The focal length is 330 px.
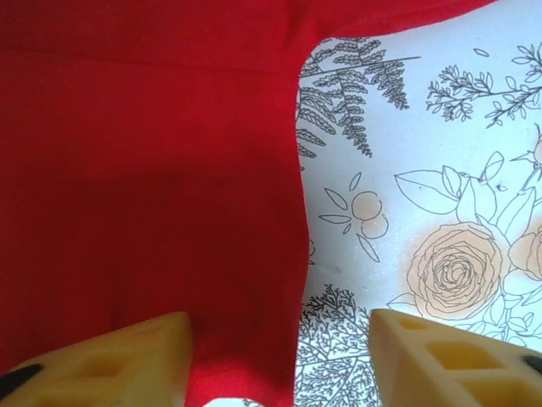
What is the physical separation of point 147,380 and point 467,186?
0.369ft

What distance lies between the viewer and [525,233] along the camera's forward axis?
12.0 centimetres

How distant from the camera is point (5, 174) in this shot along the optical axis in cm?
9.4

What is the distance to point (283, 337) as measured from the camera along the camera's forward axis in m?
0.111

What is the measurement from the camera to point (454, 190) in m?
0.114

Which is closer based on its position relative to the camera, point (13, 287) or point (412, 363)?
point (412, 363)

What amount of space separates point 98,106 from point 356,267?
0.096 metres

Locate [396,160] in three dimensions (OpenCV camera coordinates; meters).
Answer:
(0.041, -0.015, 0.110)

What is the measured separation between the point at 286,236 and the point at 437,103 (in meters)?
0.066

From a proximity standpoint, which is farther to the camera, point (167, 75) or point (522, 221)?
point (522, 221)

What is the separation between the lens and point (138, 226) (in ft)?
0.334

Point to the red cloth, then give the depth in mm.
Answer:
(153, 187), 101 mm

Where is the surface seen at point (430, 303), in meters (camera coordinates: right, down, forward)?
(0.058, 0.037, 0.121)

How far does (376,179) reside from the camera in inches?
4.35

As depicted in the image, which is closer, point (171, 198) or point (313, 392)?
point (171, 198)

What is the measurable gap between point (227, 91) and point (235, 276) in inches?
2.26

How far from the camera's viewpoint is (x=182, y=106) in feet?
0.320

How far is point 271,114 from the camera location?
0.101 m
